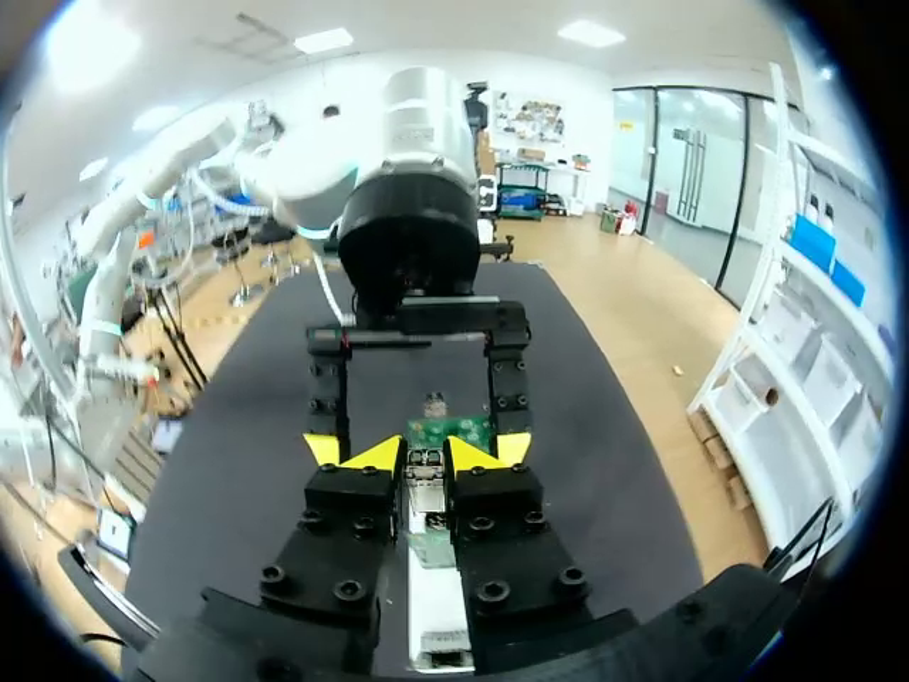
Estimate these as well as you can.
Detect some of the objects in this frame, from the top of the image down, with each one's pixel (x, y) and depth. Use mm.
- white plastic bin: [575, 206], 3840 mm
- black stool: [271, 232], 2106 mm
- black stool: [230, 247], 1982 mm

